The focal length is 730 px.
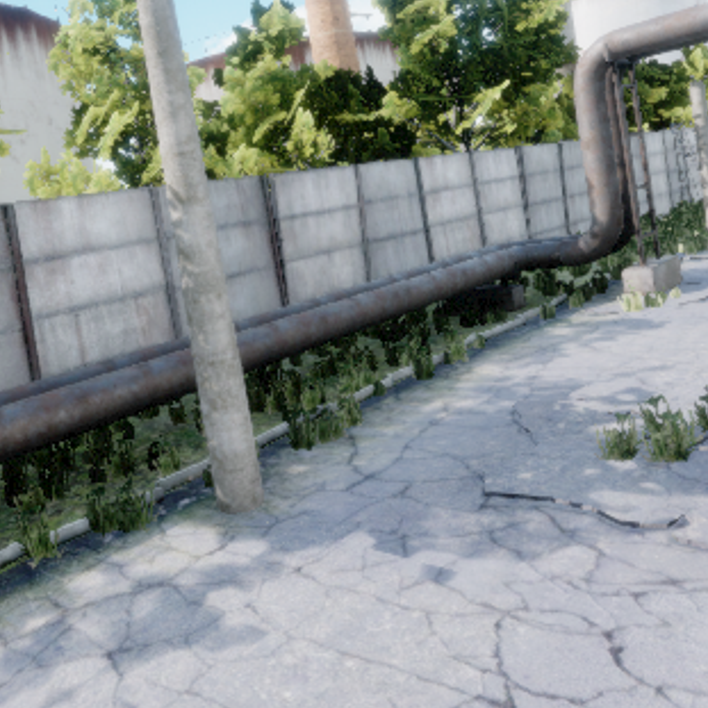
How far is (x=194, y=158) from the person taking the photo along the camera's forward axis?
6803mm

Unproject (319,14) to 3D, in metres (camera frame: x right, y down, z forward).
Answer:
(-3.37, -33.21, 67.90)

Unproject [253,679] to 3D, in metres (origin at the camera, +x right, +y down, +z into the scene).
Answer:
(-0.68, 2.01, 4.85)

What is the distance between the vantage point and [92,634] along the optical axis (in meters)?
5.51

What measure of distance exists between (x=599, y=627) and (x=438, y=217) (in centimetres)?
1573

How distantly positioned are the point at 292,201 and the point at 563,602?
36.3 feet

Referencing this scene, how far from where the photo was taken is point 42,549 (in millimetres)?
6855

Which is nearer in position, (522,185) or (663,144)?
(522,185)

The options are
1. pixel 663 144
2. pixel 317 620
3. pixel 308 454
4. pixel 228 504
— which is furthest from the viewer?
pixel 663 144

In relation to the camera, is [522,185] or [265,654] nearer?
[265,654]

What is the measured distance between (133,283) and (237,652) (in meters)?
8.21

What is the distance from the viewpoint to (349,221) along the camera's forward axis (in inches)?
654

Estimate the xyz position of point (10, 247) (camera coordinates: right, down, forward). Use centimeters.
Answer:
(-516, -160, 1012)

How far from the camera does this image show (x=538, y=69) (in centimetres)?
2383

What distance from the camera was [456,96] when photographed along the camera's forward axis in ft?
74.2

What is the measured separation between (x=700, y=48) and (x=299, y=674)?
5254 centimetres

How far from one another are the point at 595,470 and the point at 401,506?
6.00 ft

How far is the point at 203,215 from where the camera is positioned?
22.6 feet

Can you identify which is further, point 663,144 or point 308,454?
point 663,144

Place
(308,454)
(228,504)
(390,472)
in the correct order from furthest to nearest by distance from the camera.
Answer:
(308,454) → (390,472) → (228,504)

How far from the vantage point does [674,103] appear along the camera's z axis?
43.8 m

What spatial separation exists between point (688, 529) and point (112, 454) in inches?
252

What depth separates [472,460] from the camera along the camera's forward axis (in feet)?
26.7
